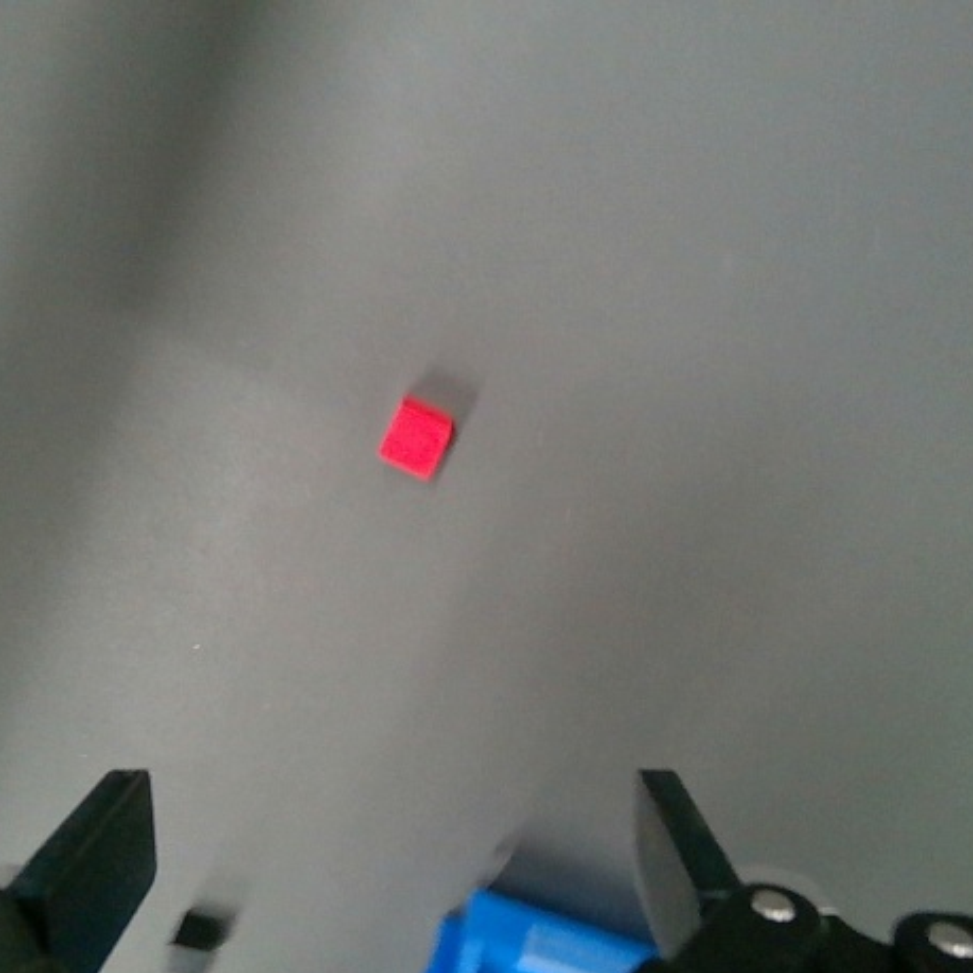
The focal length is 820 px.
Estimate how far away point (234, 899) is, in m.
0.70
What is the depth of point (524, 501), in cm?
56.5
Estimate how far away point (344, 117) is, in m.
0.49
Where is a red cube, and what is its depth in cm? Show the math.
Location: (418, 433)
Edge pixels: (402, 469), (433, 407)
Span in the image = sqrt((433 - 402)^2 + (469 - 407)^2) = 69 px
Actual span: about 4.6 cm
Depth = focal length * actual span / span in the image = 820 * 4.6 / 69 = 54.7 cm
